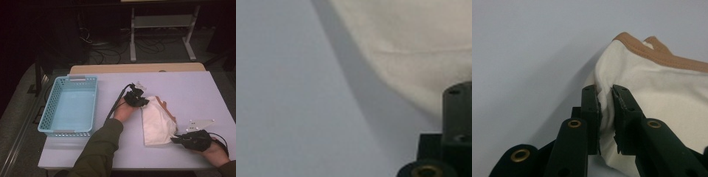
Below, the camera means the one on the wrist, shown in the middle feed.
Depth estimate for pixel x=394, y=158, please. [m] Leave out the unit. 0.127
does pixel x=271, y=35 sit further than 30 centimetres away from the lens no
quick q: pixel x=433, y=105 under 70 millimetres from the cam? no
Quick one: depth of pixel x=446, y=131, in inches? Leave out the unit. 3.0
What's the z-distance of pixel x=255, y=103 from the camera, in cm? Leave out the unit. 15.7
